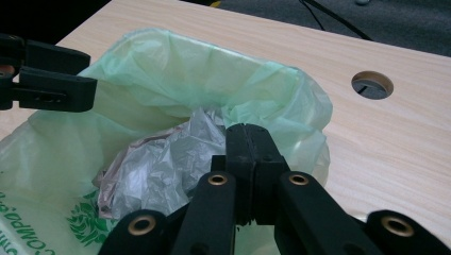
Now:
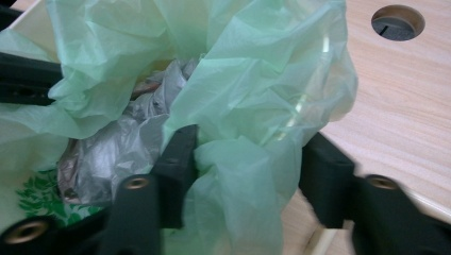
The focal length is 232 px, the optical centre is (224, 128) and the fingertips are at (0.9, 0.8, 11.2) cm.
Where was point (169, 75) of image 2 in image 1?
[195, 116]
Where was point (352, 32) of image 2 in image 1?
[337, 90]
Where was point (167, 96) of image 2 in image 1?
[192, 129]
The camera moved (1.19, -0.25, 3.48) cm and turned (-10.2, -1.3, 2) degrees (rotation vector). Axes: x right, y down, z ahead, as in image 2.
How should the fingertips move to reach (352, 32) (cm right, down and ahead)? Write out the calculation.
Same point in image 1: (337, 90)
Lens distortion: small
With the camera's turn undone = (337, 90) rotated by (10.2, 1.3, -2) degrees = (347, 41)
Parallax in y = 41 − 32 = 9 px, too small to triangulate
Depth by eye ≈ 25.2 cm
Right of the camera ≈ 14.1 cm
Down from the camera ≈ -10.5 cm
Offset = (right, down, depth) − fingertips = (14.1, -10.5, 25.2) − (0.9, 0.8, 11.2) = (13.2, -11.3, 14.0) cm
Would closing now pinch that exact spot? no
